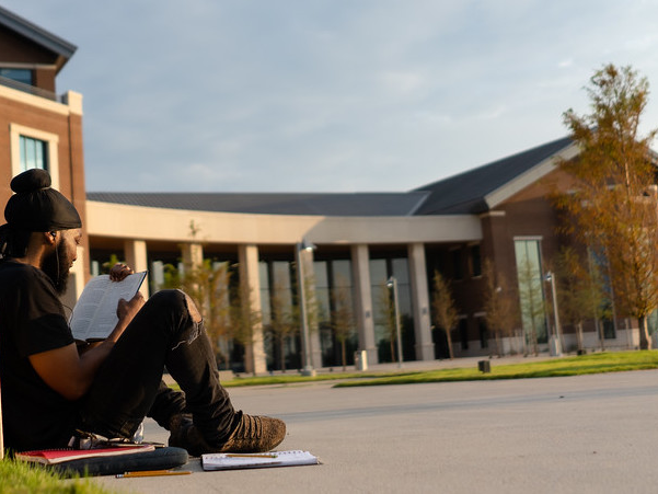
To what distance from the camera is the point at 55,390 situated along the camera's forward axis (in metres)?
4.23

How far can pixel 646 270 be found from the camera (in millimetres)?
31289

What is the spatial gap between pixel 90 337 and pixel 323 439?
210 centimetres

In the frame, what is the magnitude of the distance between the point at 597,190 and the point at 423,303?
69.5 feet

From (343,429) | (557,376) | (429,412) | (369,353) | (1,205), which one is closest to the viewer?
(343,429)

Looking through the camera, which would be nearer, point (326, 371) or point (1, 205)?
point (1, 205)

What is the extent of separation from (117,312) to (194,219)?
39087 mm

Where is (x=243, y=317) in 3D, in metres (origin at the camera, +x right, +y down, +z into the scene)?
(-3.45, 2.83, 38.13)

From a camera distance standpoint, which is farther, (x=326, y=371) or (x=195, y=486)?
(x=326, y=371)

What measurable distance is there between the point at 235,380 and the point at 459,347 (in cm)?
2639

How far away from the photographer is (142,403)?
4274mm

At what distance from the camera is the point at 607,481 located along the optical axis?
137 inches

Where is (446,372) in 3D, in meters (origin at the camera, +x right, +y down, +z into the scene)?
(2.84, 3.08, 23.66)

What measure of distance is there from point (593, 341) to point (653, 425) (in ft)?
162

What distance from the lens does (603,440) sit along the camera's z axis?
4.95 m

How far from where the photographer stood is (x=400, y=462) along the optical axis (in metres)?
4.35

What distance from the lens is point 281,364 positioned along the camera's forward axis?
49.9 meters

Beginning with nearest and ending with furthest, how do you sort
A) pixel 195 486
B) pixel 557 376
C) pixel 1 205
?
pixel 195 486
pixel 557 376
pixel 1 205

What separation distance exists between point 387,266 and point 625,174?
23.7m

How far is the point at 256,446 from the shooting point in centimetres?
466

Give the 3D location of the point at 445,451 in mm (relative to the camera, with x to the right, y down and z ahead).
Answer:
(568, 1012, 4779)

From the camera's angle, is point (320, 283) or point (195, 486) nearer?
point (195, 486)

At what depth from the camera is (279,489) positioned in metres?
3.52
